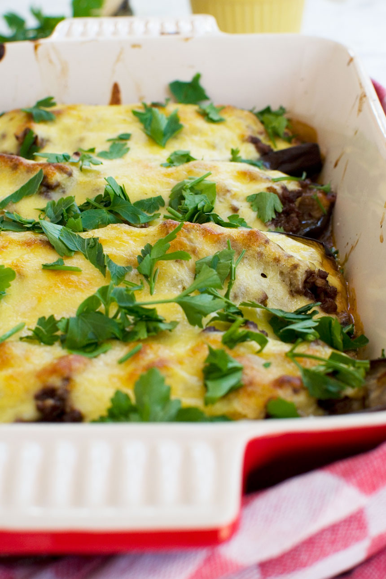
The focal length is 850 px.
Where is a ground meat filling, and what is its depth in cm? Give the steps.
Pixel: (304, 211)
Opposite edges: (270, 221), (333, 205)
Size in pixels = √((333 − 270)² + (221 − 205)²) = 65 px
Physical size ≈ 3.5 cm
Depth = focal length × physical size / size in pixels = 850 × 3.5 / 65 = 45.8 cm
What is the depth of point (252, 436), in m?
0.298
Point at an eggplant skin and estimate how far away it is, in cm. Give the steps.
Pixel: (295, 160)
Opposite edges: (263, 161), (321, 159)
Size in pixels = √((321 − 263)² + (161 − 159)²) = 58 px
Physical size ≈ 3.4 cm
Depth = focal length × physical size / size in pixels = 850 × 3.4 / 58 = 49.8 cm
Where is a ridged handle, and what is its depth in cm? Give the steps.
Pixel: (132, 26)
Opposite edges: (54, 30), (216, 25)
Size in pixels = √((216 − 54)² + (30 − 25)²) = 162 px
Physical size ≈ 10.4 cm
Depth = focal length × physical size / size in pixels = 850 × 10.4 / 162 = 54.6 cm
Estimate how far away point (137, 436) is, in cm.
29.5
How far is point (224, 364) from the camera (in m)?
0.337
